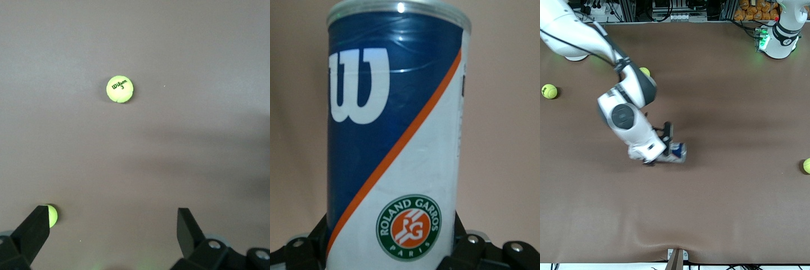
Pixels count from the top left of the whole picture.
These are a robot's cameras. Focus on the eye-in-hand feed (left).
fingertips to the yellow-green tennis ball at [120, 89]: 41.7 cm
